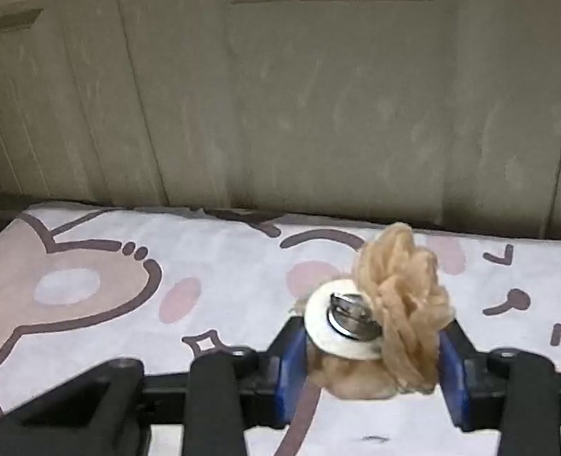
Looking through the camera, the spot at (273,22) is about 37 cm away.
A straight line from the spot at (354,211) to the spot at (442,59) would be 16 cm long.
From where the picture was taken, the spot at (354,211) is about 45 cm away.
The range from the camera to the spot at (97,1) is 40 cm.
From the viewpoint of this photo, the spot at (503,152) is 37 cm away.
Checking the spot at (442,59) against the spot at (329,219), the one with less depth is the spot at (442,59).
